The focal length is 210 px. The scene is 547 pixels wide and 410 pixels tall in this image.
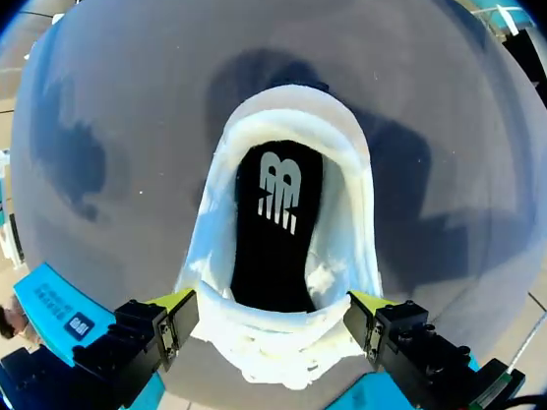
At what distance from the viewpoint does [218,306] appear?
4.22 inches

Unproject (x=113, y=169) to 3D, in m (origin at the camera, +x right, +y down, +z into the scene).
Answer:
(-0.187, -0.044, 0.189)

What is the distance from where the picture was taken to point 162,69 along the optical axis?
0.159m

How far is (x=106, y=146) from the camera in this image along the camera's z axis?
0.599ft

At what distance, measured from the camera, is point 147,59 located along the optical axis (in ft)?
0.509

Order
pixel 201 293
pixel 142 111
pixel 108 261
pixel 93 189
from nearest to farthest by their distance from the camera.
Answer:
pixel 201 293 → pixel 142 111 → pixel 93 189 → pixel 108 261

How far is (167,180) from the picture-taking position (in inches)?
7.39

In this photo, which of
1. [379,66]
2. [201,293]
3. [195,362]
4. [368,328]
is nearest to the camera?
[368,328]

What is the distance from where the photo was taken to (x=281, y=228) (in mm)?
148

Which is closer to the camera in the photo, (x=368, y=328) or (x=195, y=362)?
(x=368, y=328)

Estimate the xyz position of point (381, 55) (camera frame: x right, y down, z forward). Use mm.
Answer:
(103, -145, 141)

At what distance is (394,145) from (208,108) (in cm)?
17.2

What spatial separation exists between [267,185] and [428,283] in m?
0.235

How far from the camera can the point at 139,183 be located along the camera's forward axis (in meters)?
0.191

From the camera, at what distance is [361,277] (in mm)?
103

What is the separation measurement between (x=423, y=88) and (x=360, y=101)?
3.12 inches

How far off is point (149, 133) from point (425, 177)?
0.282 metres

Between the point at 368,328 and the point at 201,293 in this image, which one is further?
the point at 201,293

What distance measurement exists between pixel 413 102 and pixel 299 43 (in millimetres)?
120

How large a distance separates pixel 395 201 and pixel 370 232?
0.103 meters

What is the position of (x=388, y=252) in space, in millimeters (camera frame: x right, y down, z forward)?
(119, 48, 189)

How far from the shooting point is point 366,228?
9.8cm

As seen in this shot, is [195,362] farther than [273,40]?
Yes
